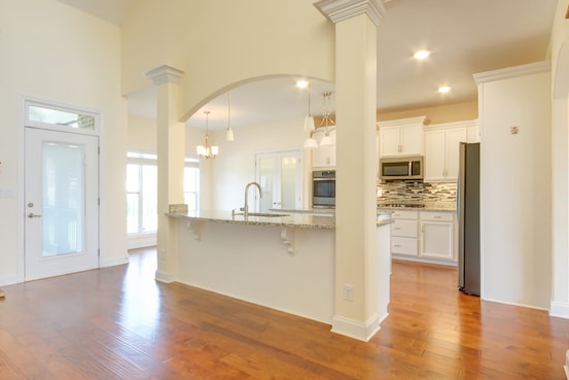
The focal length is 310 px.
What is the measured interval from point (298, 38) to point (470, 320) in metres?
3.09

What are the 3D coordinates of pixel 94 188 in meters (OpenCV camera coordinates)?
(-2.90, -0.01, 4.87)

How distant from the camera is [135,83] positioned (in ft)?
16.1

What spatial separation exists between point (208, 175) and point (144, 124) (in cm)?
201

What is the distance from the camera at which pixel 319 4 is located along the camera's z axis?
2.58m

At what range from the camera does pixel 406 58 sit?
11.8 ft

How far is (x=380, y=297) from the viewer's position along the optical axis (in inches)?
109

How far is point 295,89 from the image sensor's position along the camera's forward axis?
491cm

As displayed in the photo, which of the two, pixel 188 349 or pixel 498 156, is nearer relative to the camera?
pixel 188 349

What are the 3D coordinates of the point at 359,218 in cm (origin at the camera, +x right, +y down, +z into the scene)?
(61, 23, 247)

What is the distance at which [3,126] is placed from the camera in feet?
13.3

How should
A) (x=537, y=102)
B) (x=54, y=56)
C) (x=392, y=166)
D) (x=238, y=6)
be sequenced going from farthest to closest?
(x=392, y=166) → (x=54, y=56) → (x=238, y=6) → (x=537, y=102)

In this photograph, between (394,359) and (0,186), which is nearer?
(394,359)

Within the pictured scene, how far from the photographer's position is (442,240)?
4.90 metres

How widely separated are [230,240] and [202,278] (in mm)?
712

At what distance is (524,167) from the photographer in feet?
10.1

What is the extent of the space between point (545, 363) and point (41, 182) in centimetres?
577

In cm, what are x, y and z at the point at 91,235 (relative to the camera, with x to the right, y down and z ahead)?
(-293, 69, 483)

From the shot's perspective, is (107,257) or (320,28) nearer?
(320,28)

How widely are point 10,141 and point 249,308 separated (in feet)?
12.3

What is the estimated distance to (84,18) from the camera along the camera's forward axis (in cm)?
479

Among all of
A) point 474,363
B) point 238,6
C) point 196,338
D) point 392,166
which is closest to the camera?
point 474,363

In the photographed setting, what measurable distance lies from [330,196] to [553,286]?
12.6 feet
